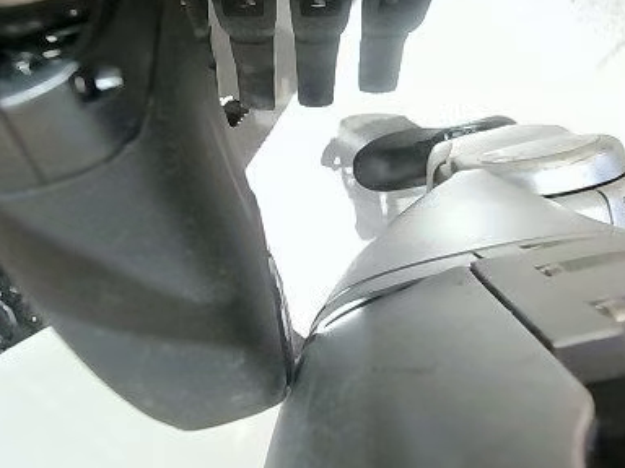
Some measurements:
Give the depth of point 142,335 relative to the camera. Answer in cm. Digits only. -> 6.5
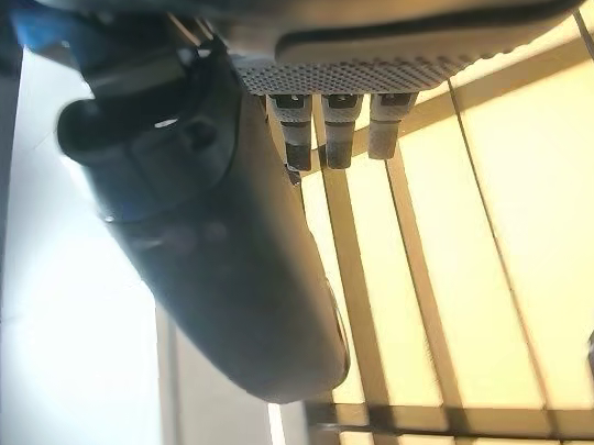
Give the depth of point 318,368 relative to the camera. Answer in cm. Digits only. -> 8.7
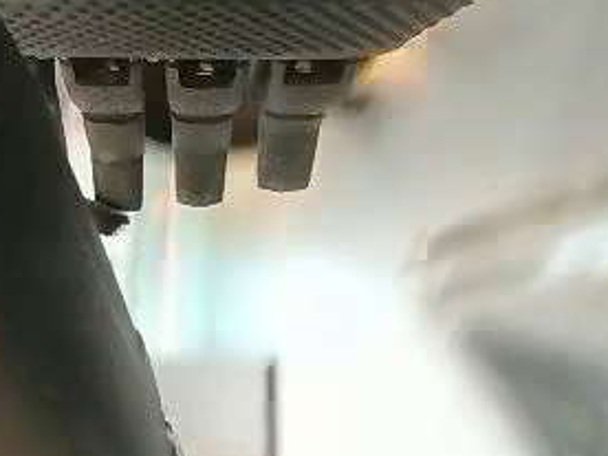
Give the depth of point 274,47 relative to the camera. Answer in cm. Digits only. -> 8.5
